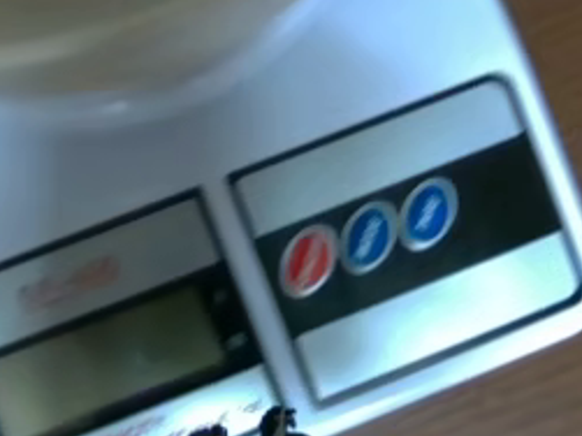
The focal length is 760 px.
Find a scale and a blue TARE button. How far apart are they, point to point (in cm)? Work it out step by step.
Scale: at (307, 246), depth ≈ 16.5 cm
Blue TARE button: at (430, 207), depth ≈ 16.6 cm
Offset across the image ≈ 2.9 cm
Depth offset = 16.6 - 16.5 = 0.1 cm
Total distance = √(offset across the image² + depth offset²) = √(2.9² + 0.1²) = 2.9 cm
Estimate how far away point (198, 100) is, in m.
0.17
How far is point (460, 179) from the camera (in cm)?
16.7
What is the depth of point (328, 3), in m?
0.17
